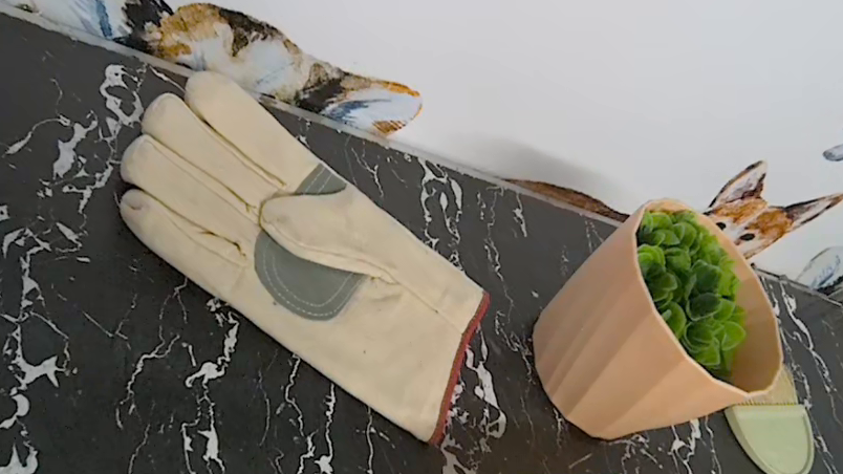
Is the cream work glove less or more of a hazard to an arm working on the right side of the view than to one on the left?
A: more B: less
B
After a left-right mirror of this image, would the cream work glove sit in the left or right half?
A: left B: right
B
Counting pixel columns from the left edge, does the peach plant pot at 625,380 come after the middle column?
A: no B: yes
B
